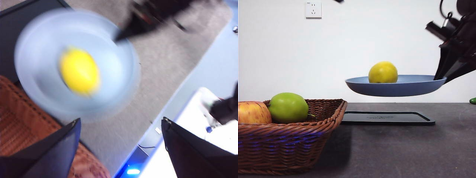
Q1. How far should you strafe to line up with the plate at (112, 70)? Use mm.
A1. Left 19 mm

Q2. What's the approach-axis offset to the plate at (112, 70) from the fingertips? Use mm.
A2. 199 mm

